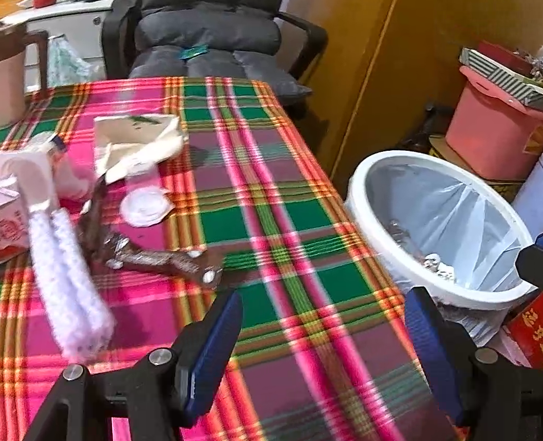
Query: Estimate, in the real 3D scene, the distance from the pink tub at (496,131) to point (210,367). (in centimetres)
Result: Roughly 69.6 centimetres
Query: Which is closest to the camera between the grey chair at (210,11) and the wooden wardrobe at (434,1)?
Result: The wooden wardrobe
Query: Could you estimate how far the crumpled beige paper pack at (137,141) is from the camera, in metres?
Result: Roughly 0.292 metres
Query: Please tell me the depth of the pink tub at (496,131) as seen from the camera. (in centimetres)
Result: Roughly 52.8 centimetres
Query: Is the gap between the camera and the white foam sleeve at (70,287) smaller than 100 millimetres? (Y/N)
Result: N
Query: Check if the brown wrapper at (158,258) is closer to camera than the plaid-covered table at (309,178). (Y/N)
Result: Y
